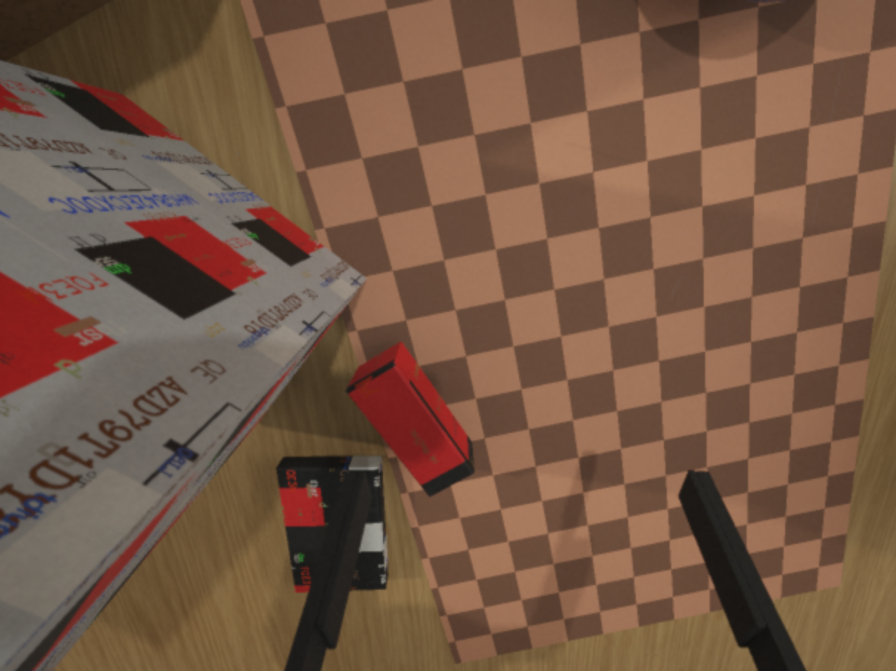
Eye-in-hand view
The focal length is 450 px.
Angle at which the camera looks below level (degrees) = 72
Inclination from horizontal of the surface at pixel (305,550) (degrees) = 0
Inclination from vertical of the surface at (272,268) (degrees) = 0
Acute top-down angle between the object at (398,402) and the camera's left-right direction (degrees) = 58
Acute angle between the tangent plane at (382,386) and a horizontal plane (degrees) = 0
